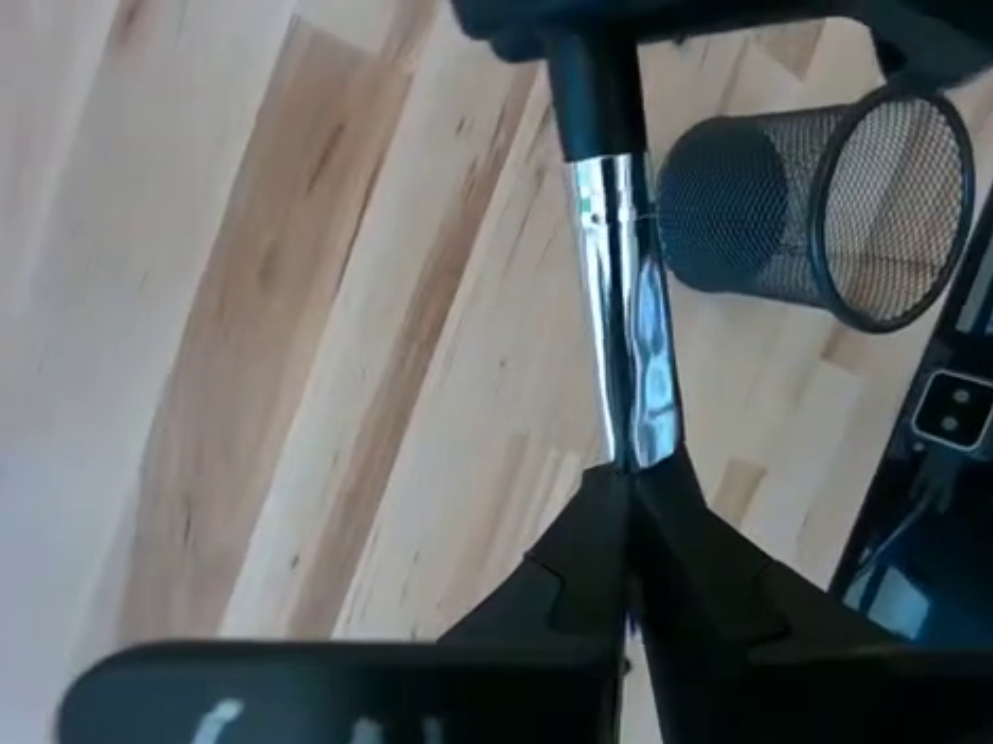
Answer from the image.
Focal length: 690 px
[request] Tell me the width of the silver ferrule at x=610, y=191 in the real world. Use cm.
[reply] About 1.1cm across.
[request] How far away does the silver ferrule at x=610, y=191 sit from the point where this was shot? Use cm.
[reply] It's roughly 8.9cm from the lens.
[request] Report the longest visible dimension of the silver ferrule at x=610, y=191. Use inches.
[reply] 1.7in end to end.
